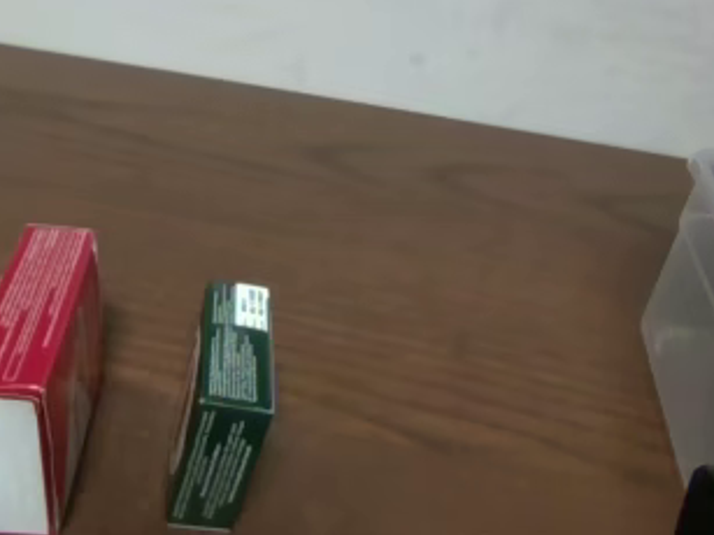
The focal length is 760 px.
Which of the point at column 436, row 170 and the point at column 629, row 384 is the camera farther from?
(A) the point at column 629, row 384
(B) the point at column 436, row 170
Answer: (B)
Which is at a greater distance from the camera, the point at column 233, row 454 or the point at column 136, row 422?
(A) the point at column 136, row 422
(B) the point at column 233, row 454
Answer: (A)
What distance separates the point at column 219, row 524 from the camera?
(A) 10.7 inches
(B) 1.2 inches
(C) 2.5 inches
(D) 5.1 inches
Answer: (A)
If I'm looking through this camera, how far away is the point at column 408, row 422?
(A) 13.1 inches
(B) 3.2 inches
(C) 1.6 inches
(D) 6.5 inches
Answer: (A)
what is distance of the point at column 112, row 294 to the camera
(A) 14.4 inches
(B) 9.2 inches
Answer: (A)
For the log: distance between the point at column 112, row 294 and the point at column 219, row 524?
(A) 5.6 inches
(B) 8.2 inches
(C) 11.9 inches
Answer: (A)
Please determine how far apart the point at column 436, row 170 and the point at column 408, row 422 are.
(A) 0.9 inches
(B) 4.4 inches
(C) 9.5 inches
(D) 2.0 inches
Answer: (C)
